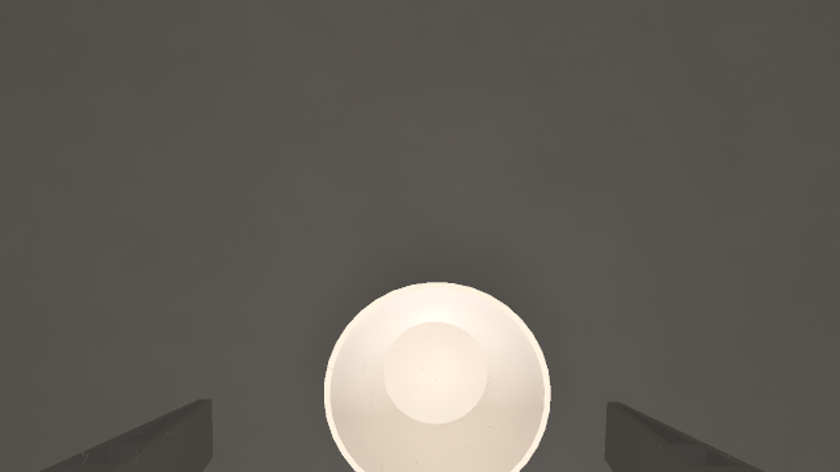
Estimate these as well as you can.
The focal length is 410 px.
What advance is still needed to bring the fingertips level with the bowl at (437, 384)? Answer in millimeters. A rough figure will do.
128mm
hand lined up w/ the bowl at (437, 384) to within 30mm? Answer yes or no.
no
Which direction, left or right, aligns the end effector with the spot at (805, 237)?
right
which way to nudge the arm for the spot at (578, 206), left or right
right
Identify whether the spot at (453, 28) is left or right of the gripper in the image.
right
how far forward along the gripper's axis is the spot at (453, 28) relative to the finger tips
Answer in millimeters. A rough figure will do.
138mm
